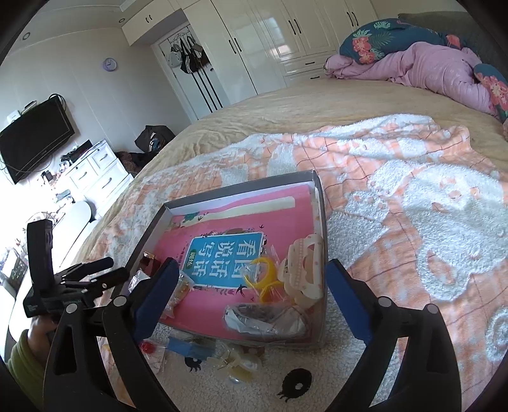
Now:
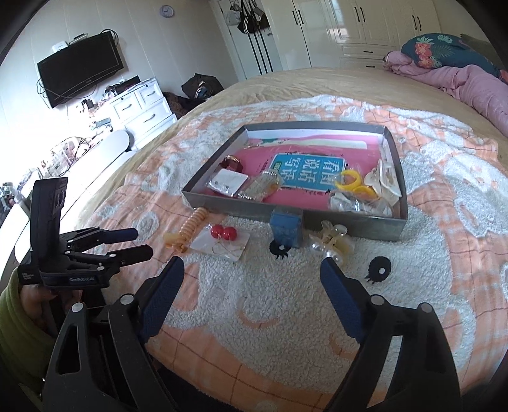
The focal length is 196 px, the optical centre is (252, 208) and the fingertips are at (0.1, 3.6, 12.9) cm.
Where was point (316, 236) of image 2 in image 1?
[217, 357]
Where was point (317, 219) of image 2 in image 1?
[214, 340]
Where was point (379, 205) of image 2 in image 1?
[285, 320]
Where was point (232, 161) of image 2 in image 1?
[149, 259]
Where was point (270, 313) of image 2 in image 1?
out of view
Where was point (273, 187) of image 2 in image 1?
[184, 289]
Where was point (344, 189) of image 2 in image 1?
[254, 288]
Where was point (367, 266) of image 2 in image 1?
[281, 381]
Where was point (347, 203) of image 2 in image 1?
[242, 324]
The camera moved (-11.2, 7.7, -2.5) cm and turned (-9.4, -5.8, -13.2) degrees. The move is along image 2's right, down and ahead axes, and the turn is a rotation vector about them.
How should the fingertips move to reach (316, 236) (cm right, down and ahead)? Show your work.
Match in image 1: (217, 357)
Lens distortion: too large to triangulate
Estimated depth ≈ 19.3 cm
Right of the camera ≈ 6.6 cm
Down from the camera ≈ 2.9 cm
From the fingertips = (right, down, depth) - fingertips = (6.6, 2.9, 19.3) - (0.1, 3.6, 12.9) = (6.5, -0.7, 6.4) cm
Between the fingers? no
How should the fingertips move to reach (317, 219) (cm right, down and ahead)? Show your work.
Match in image 1: (214, 340)
Lens distortion: too large to triangulate
Estimated depth ≈ 19.7 cm
Right of the camera ≈ 6.9 cm
Down from the camera ≈ 1.1 cm
From the fingertips = (right, down, depth) - fingertips = (6.9, 1.1, 19.7) - (0.1, 3.6, 12.9) = (6.8, -2.5, 6.8) cm
Between the fingers? no
